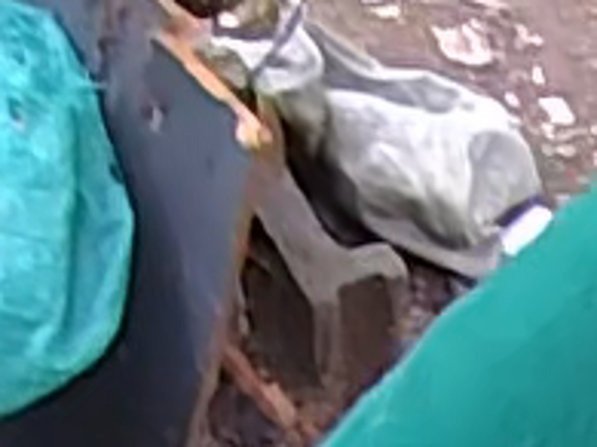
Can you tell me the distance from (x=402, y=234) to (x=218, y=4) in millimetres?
482

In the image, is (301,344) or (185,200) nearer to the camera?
(185,200)

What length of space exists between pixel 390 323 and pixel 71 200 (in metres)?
0.511

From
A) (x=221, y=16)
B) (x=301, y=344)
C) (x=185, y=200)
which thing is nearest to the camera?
(x=185, y=200)

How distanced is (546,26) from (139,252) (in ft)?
4.183

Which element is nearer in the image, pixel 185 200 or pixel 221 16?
pixel 185 200

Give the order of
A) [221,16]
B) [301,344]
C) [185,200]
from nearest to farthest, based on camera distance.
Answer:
[185,200], [221,16], [301,344]

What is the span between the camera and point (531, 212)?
2127mm

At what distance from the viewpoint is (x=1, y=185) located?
1.328 meters

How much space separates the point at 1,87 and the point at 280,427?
508 millimetres

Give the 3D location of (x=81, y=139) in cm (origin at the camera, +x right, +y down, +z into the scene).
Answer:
(-16.6, -6.4, 134.9)

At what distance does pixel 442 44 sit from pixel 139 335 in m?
1.079

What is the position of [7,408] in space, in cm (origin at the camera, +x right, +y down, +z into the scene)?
(-20.6, 13.1, 126.6)

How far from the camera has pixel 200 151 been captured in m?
1.304

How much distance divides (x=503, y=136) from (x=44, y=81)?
0.828 m

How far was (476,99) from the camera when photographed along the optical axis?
2.279 metres

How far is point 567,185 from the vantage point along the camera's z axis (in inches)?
87.76

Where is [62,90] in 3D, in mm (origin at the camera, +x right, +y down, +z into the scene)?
(-181, -102, 1357)

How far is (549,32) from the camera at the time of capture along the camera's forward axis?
8.281 ft

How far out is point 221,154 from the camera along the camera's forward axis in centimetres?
128.6

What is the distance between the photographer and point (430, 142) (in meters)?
1.963

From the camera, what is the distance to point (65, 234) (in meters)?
1.302
